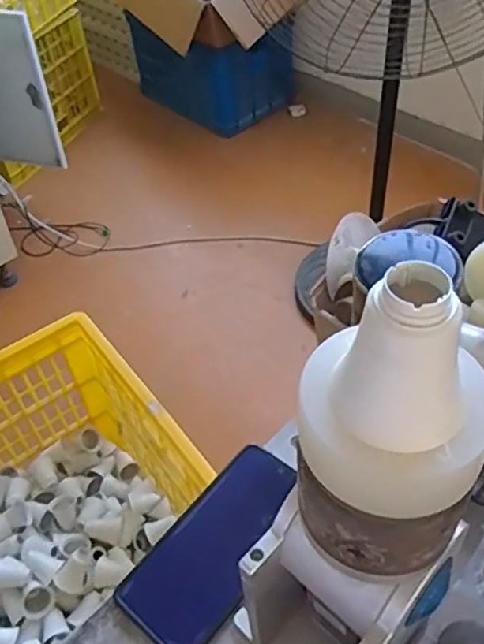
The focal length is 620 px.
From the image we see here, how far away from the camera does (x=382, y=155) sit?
1517 mm

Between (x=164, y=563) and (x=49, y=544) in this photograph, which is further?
(x=49, y=544)

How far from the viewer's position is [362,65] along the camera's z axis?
1278mm

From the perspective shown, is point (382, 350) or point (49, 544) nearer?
point (382, 350)

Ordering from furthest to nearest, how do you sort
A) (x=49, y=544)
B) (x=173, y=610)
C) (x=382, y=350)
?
(x=49, y=544) > (x=173, y=610) > (x=382, y=350)

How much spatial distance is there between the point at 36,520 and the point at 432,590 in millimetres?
1085

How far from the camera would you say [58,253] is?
2.00 metres

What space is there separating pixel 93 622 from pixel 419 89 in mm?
2108

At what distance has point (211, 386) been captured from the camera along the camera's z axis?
1.73 metres

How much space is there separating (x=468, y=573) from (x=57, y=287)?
5.512 ft

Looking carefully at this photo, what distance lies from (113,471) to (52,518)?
0.535ft

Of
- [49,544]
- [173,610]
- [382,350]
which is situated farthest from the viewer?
[49,544]

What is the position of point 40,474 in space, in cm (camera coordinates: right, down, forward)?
(-42.8, 32.0, 133.6)

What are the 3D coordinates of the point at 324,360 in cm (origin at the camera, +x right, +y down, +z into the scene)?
(3.5, 1.6, 26.2)

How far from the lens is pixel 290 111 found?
259.0cm

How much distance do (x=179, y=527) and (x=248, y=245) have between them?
1522mm

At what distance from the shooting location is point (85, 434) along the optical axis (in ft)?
4.59

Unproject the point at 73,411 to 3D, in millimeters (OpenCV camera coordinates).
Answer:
(-371, 194, 1378)

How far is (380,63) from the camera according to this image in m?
1.28

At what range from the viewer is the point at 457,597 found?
1.333ft

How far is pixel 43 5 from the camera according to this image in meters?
2.26

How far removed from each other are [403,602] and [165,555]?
0.23m
